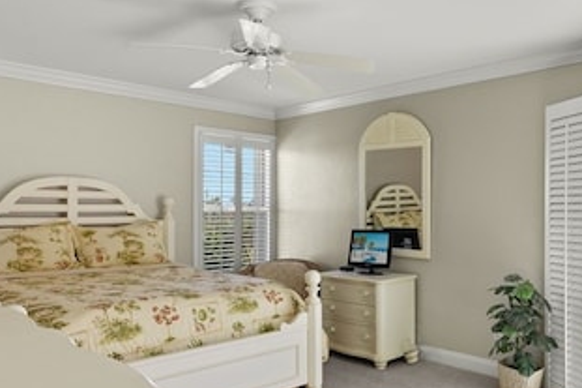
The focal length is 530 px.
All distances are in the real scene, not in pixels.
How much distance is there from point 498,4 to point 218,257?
3792 millimetres

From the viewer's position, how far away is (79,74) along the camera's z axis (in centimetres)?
480

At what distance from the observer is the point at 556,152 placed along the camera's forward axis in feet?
10.9

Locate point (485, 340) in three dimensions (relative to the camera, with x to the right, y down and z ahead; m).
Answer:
(1.51, 1.14, 3.87)

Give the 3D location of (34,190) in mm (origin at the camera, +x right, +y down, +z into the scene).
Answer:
(-1921, -17, 4625)

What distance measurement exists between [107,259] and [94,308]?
1698mm

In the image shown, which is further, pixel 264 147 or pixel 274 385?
pixel 264 147

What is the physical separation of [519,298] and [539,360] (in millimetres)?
532

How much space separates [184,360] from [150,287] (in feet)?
2.18

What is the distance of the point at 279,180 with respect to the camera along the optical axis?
6019 millimetres

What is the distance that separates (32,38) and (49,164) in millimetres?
1209

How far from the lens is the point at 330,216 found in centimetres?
537

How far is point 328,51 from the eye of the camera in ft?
12.3

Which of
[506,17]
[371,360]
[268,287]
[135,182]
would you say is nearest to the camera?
[506,17]

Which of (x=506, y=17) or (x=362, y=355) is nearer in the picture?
(x=506, y=17)

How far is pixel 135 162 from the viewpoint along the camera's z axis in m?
5.20

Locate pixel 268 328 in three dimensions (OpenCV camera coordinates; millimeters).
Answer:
(-112, 828, 3313)

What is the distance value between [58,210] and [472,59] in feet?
11.4

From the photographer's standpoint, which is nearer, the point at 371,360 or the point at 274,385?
the point at 274,385

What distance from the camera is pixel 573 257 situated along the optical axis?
314 cm

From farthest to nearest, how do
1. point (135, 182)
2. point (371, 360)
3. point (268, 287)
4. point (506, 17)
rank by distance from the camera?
point (135, 182), point (371, 360), point (268, 287), point (506, 17)

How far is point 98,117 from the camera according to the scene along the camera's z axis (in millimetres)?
5007

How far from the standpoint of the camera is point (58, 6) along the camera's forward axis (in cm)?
323
